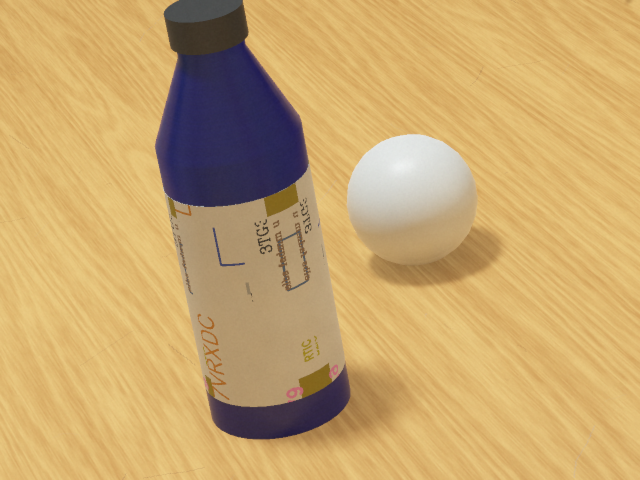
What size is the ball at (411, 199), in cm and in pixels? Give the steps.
Actual size ≈ 5.6 cm
Endpoints: (387, 260), (436, 139)
Size in pixels = √((436 - 387)² + (260 - 139)²) = 131 px
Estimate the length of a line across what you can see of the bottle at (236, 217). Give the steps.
Actual size ≈ 5.6 cm
Endpoints: (172, 230), (316, 203)
Size in pixels = √((316 - 172)² + (230 - 203)²) = 147 px
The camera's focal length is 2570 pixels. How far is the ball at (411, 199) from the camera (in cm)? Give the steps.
Depth = focal length × actual size / size in pixels = 2570 × 5.6 / 131 = 109.9 cm
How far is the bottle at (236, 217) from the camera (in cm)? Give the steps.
Depth = focal length × actual size / size in pixels = 2570 × 5.6 / 147 = 97.9 cm
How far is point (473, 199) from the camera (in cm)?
110.3
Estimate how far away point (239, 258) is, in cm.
97.1
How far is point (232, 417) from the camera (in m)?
1.01
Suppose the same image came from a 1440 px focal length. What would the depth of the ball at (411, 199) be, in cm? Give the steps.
Depth = focal length × actual size / size in pixels = 1440 × 5.6 / 131 = 61.6 cm
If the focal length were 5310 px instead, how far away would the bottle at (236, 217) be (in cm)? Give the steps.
Depth = focal length × actual size / size in pixels = 5310 × 5.6 / 147 = 202.3 cm
